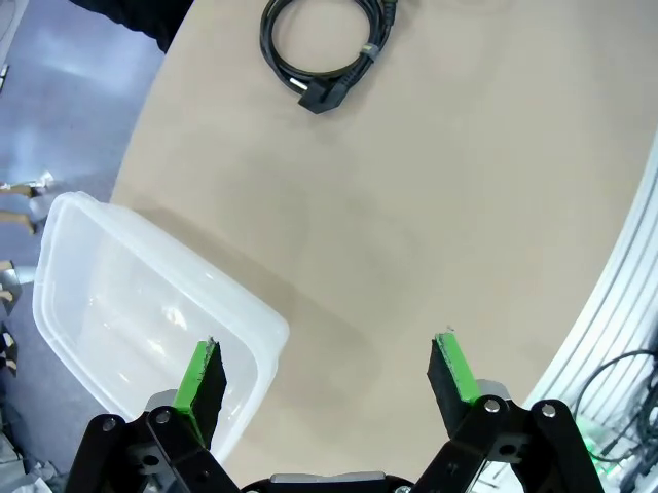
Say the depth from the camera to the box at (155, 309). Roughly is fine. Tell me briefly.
About 459 mm.
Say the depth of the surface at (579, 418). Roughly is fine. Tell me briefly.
About 474 mm.
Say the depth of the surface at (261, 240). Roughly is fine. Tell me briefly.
About 416 mm.
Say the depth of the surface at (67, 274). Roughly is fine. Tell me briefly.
About 419 mm.
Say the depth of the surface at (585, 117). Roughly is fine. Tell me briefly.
About 313 mm.
